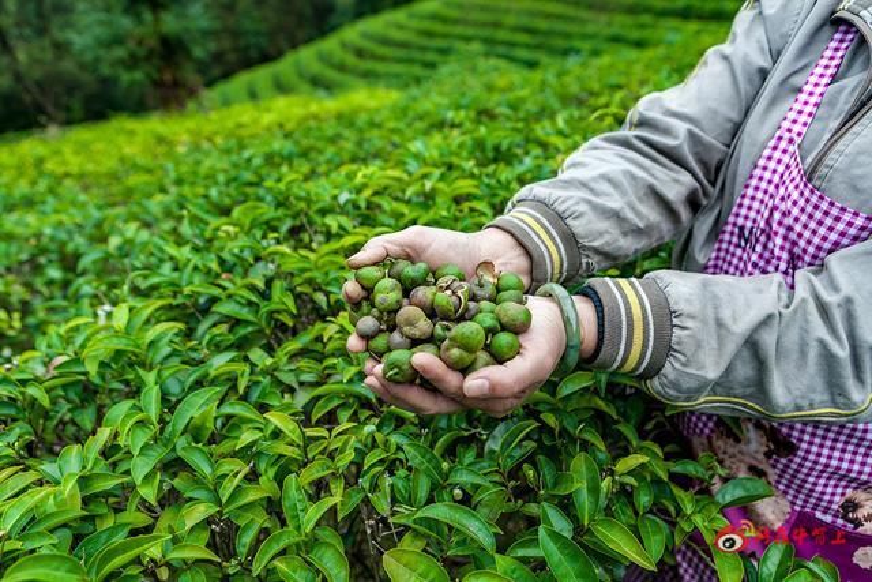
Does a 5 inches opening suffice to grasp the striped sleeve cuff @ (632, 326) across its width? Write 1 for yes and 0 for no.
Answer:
1
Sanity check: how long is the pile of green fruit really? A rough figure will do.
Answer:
6 inches.
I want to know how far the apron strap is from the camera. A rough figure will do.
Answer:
35 inches.
